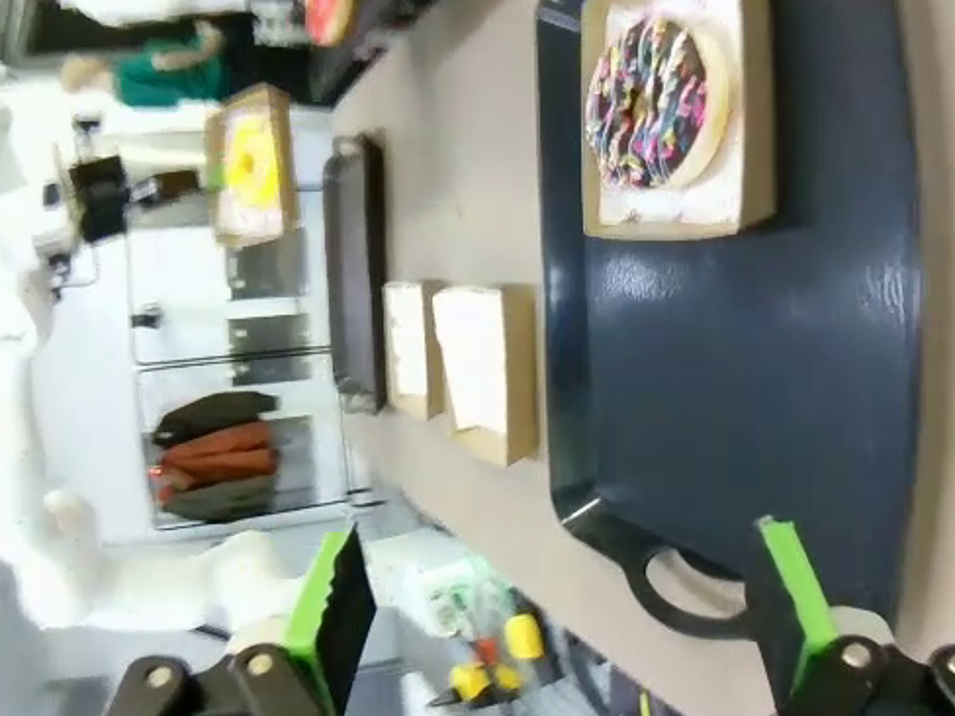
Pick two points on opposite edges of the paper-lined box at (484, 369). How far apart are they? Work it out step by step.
True size ≈ 16.1 cm
Edges: (483, 286), (487, 460)
Size in the image = √((487 - 483)² + (460 - 286)²) = 174 px
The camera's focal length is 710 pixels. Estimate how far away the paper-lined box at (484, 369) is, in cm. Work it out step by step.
Distance = focal length × true size / size in the image = 710 × 16.1 / 174 = 65.7 cm
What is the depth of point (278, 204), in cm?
63.3
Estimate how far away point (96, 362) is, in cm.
378.2
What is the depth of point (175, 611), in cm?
88.0
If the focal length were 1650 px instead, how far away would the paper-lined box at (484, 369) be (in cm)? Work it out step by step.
Distance = focal length × true size / size in the image = 1650 × 16.1 / 174 = 152.7 cm
